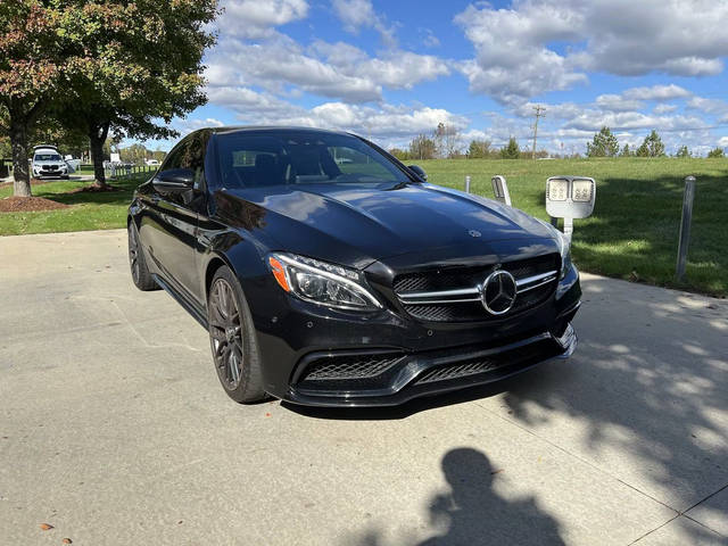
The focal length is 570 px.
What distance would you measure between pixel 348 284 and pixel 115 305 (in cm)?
360

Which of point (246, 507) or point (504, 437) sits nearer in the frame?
point (246, 507)

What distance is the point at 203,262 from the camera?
11.7ft

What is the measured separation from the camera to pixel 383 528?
2.21 metres

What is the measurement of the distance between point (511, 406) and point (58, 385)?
276 centimetres

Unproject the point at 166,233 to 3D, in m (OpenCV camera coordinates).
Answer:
(-1.58, -0.31, 4.59)

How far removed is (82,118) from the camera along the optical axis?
21.2 meters

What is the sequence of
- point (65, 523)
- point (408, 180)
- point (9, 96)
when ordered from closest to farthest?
point (65, 523)
point (408, 180)
point (9, 96)

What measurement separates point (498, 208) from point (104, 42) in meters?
12.9

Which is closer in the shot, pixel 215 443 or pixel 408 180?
pixel 215 443

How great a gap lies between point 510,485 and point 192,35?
1849 centimetres

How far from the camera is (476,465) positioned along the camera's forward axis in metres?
2.64

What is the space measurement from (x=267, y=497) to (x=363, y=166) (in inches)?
109

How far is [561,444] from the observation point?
283cm

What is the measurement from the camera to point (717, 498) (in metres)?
2.38

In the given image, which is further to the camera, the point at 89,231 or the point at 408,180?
the point at 89,231

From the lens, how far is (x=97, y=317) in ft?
16.4

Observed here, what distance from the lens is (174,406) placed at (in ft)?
10.7

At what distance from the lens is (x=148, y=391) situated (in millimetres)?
3463

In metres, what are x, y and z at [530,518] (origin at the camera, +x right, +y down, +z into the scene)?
(0.66, 0.97, 2.28)

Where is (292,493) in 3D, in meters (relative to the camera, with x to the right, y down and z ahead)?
(-0.30, 0.94, 2.45)

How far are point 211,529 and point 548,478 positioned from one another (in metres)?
1.45

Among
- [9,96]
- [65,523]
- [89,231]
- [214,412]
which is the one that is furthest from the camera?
[9,96]
